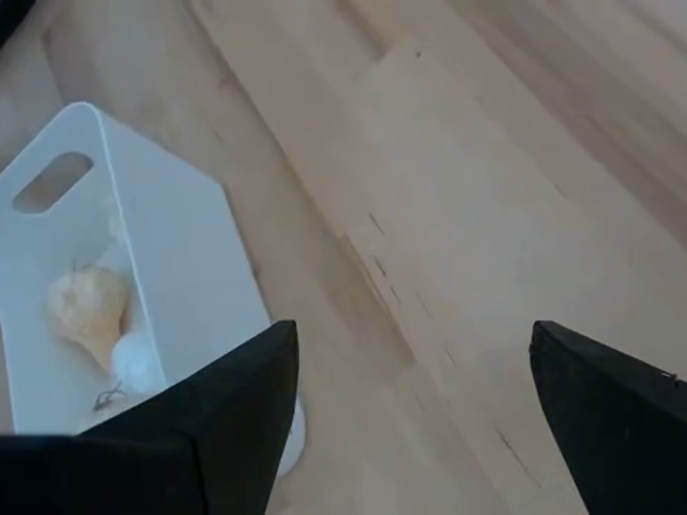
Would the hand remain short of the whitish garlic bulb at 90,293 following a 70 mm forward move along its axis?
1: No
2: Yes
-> 2
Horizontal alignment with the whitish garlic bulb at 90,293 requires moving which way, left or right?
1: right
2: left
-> 2
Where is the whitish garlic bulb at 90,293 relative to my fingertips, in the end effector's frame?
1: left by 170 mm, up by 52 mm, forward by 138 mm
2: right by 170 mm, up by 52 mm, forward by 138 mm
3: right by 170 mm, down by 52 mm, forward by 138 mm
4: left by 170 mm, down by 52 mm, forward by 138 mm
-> 4
